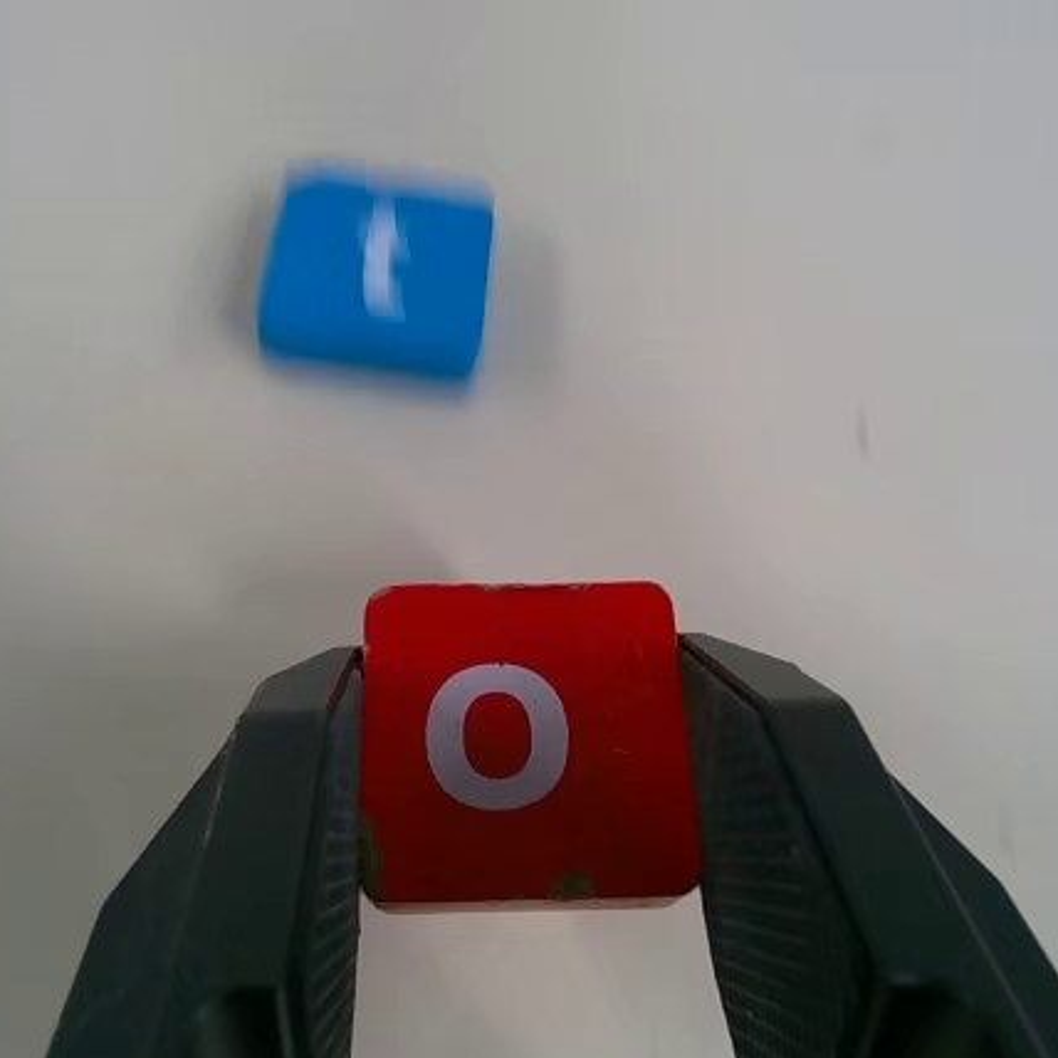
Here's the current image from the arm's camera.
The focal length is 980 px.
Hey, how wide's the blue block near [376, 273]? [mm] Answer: 32 millimeters
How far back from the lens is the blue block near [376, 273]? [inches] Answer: 5.6 inches, roughly.
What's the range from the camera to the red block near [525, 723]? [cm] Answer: Around 9.6 centimeters.
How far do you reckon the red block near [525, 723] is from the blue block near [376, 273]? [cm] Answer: About 7.9 centimeters, straight-line.
